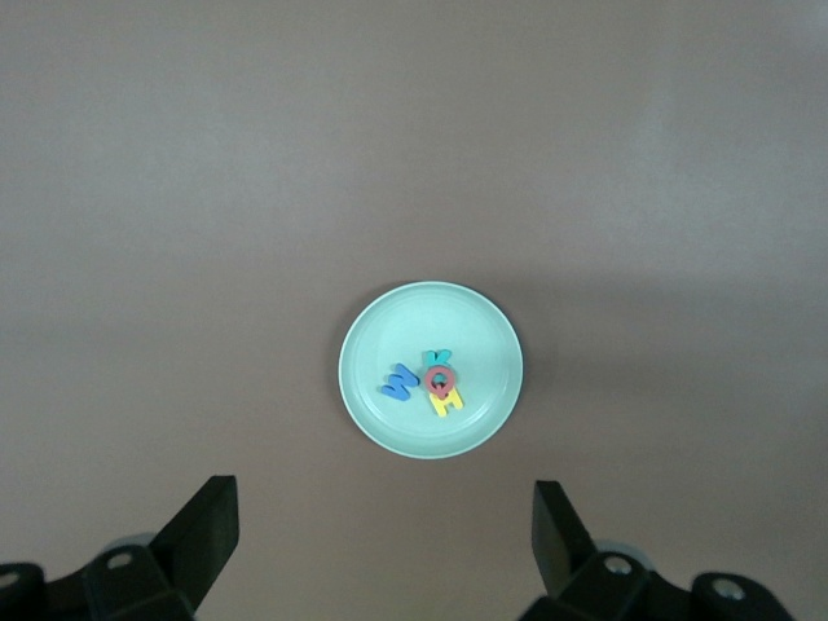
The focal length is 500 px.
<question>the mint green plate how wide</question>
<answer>around 20.0 cm</answer>
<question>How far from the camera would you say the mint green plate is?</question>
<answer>around 55.5 cm</answer>
